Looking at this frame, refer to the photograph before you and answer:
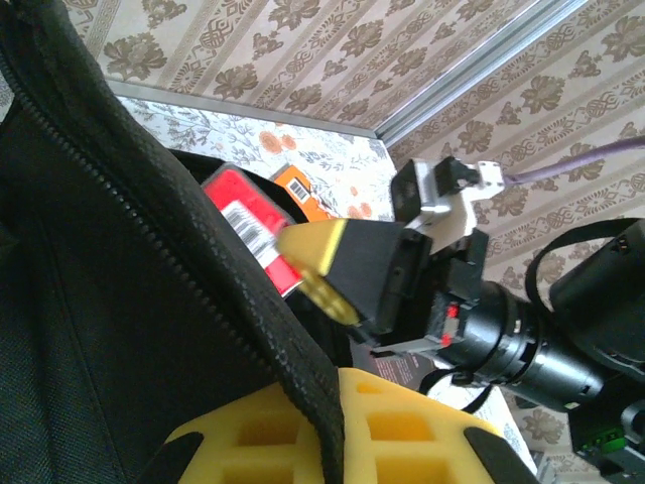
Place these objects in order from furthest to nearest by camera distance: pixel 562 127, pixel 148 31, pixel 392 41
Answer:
pixel 562 127, pixel 392 41, pixel 148 31

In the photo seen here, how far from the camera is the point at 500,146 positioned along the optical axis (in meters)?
0.750

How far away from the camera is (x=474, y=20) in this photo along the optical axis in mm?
640

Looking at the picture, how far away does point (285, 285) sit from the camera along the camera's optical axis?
21.9 centimetres

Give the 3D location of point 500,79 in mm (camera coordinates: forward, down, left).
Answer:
(738, -310, -330)

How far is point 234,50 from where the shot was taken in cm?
49.3

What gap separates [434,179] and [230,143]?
0.344 m

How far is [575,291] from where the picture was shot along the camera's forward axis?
0.203m

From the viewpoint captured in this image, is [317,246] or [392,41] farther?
[392,41]

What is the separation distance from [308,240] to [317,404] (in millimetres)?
155

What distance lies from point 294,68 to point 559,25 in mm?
472

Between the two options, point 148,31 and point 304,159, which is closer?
point 148,31

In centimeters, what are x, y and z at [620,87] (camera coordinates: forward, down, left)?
(62.4, -25.0, -47.3)

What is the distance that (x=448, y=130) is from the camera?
81.3 centimetres

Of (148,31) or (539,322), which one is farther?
(148,31)

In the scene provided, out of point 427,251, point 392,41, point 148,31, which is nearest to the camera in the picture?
point 427,251

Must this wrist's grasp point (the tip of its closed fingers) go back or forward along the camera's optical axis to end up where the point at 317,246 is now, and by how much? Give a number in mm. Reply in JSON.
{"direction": "forward", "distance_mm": 114}

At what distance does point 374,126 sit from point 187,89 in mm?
459

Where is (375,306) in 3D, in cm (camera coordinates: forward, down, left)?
(20.3, 3.3, -2.6)

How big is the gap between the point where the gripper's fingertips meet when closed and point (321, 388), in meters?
0.030

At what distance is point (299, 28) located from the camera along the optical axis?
50.3 centimetres

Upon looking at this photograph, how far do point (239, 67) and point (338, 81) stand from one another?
0.189 m

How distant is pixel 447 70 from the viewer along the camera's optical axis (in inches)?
29.99

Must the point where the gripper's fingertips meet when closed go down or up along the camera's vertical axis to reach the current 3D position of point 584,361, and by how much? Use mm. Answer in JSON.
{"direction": "down", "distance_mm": 33}

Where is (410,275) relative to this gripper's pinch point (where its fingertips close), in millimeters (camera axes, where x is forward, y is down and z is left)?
(124, -16, -45)

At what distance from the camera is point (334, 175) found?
0.658 metres

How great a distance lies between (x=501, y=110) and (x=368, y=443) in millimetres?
807
